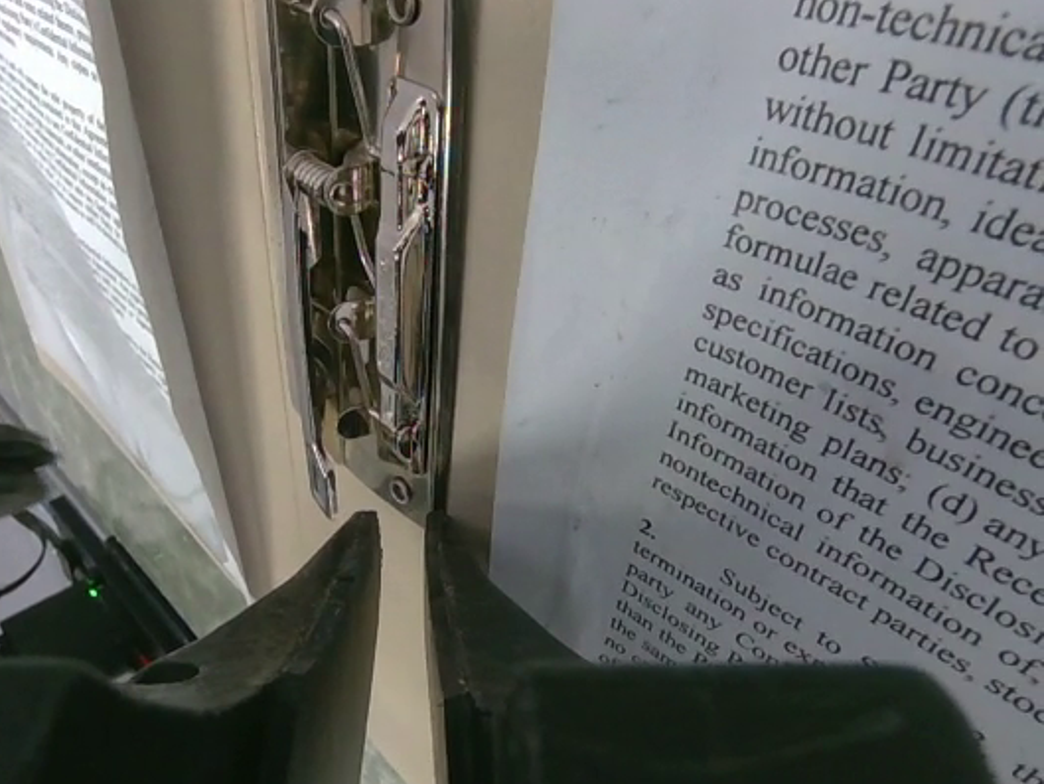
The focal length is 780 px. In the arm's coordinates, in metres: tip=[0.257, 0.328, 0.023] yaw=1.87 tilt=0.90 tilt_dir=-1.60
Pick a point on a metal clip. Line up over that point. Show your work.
Metal clip: at (362, 52)
Where the gripper would land: (415, 522)
Gap right in the image ≈ -0.009 m
Gap up in the image ≈ 0.082 m
Image right, in the arm's axes = (cos(yaw), sin(yaw)) = (cos(1.87), sin(1.87)) = (-0.295, 0.956)
Image up, in the arm's axes = (-sin(yaw), cos(yaw)) = (-0.956, -0.295)
Move = gap right × image right + gap up × image up = -0.009 × (-0.295, 0.956) + 0.082 × (-0.956, -0.295) = (-0.076, -0.033) m
Target = tip + move = (0.257, 0.328) + (-0.076, -0.033) = (0.181, 0.295) m
Length of the move = √((-0.076)² + (-0.033)²) = 0.083 m
Lined up before moving (within 0.02 m)? 0.083 ≥ 0.02, so no
